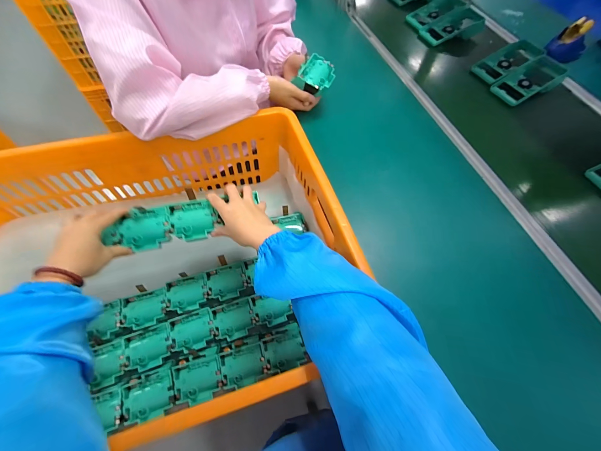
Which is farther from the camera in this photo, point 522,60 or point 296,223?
point 522,60

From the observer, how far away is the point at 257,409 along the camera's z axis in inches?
37.63

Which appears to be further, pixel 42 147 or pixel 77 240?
pixel 42 147

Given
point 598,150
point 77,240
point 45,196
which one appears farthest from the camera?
point 598,150

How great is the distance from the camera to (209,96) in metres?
0.449

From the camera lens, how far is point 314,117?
0.619 m

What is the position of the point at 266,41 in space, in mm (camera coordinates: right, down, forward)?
(-84, -447, 661)

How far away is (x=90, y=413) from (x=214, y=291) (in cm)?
25.7

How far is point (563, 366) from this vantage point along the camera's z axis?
0.433 metres

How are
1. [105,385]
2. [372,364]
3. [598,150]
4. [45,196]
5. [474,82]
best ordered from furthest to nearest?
1. [474,82]
2. [598,150]
3. [45,196]
4. [105,385]
5. [372,364]

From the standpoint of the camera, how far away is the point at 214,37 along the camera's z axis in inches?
20.59

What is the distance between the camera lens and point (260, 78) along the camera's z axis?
0.507 metres

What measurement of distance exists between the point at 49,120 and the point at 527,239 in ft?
7.313

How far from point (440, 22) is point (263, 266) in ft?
3.079

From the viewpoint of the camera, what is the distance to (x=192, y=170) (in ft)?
1.901

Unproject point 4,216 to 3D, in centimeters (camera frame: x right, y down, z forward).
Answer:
(-59.2, -1.9, 54.4)

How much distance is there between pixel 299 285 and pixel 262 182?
43.3 centimetres

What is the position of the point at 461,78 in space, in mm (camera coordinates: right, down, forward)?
(453, -416, 767)

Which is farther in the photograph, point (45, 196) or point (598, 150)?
point (598, 150)

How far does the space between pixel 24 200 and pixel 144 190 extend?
198mm

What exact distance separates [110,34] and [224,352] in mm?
515

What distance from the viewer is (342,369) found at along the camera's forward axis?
23.9 cm

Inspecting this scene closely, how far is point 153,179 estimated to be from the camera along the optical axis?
56.8 centimetres
